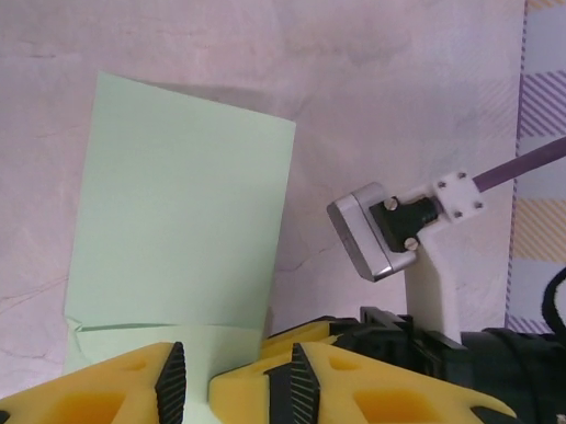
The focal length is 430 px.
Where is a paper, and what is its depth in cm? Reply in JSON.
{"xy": [185, 183], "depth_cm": 19.6}
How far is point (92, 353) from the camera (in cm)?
17.0
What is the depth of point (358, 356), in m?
0.079
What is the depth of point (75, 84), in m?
0.158
